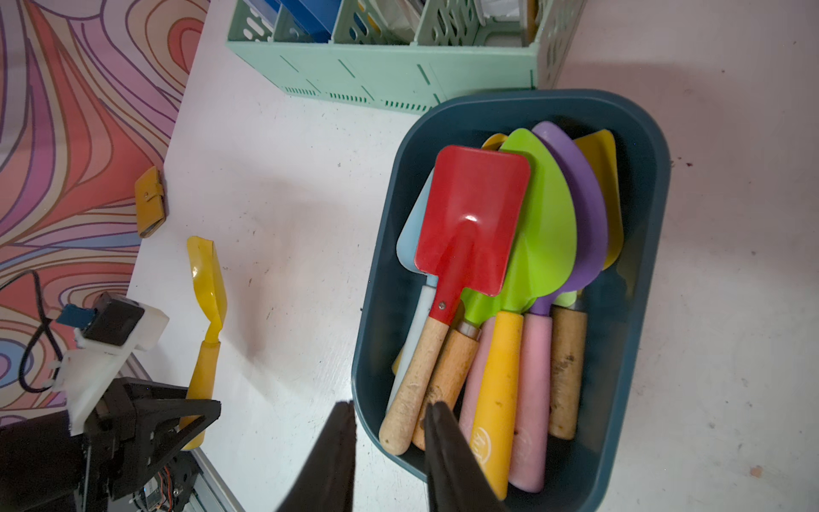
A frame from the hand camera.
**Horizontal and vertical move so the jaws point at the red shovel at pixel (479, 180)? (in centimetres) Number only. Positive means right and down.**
(5.6, -4.3)

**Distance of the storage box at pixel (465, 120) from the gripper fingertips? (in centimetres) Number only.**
19.8

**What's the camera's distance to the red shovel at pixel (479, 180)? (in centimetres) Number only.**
19.8

